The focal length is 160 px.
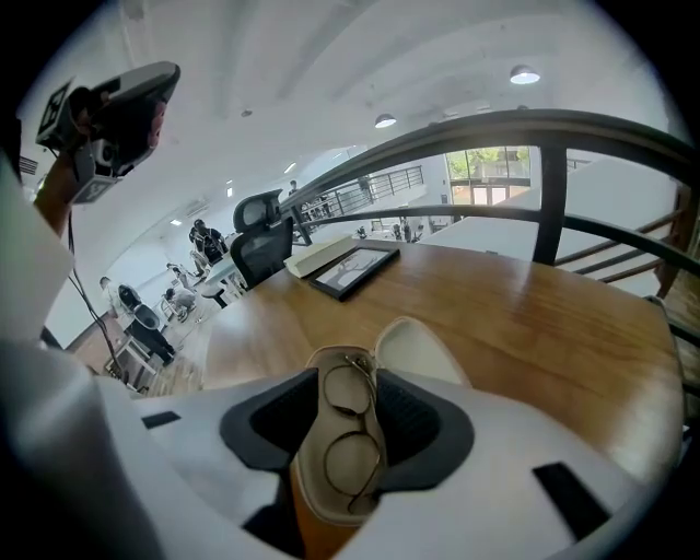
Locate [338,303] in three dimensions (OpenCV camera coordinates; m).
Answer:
(-0.022, 0.032, 0.316)

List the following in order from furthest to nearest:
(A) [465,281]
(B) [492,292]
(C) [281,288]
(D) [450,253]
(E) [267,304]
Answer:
(C) [281,288] > (E) [267,304] > (D) [450,253] > (A) [465,281] > (B) [492,292]

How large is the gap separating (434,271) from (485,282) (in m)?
0.092

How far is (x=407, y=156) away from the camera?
38.4 cm

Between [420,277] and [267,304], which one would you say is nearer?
[420,277]

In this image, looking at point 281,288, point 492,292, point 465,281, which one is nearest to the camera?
point 492,292

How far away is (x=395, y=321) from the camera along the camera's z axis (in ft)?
0.761

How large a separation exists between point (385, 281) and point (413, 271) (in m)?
0.060

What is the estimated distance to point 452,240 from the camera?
172.2cm

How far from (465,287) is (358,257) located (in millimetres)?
275

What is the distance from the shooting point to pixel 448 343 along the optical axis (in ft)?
0.562

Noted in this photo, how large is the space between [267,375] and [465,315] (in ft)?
0.981

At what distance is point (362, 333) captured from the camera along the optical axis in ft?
0.774

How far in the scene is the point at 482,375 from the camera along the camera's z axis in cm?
12.7

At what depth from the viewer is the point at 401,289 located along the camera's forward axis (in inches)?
11.17

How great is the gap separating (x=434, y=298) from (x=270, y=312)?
35.9 cm

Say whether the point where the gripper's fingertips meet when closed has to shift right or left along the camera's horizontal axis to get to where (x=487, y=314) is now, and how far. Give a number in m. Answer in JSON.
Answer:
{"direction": "right", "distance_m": 0.186}

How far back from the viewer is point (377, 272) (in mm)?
357

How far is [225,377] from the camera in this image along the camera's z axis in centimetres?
24.1

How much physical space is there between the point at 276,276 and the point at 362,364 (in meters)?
0.531

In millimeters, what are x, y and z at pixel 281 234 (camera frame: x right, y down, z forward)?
(-401, -308, 909)

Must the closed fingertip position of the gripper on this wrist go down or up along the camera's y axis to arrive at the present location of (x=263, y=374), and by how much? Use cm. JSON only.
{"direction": "down", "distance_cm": 8.6}

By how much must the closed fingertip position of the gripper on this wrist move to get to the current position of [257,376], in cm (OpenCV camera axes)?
(-14.1, 9.1, 12.1)

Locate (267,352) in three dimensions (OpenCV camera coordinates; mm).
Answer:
(-147, 117, 268)

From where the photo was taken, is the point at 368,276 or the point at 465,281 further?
the point at 368,276

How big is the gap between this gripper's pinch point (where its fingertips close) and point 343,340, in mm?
132

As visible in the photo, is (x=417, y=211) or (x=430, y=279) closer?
(x=430, y=279)
